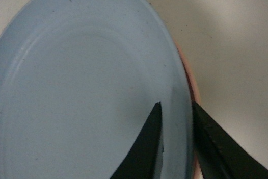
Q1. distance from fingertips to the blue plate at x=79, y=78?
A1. 8.9 centimetres

